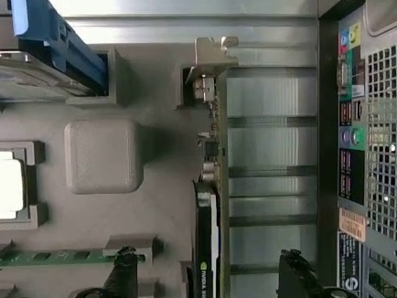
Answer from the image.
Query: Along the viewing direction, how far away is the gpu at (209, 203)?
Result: 20.6 centimeters
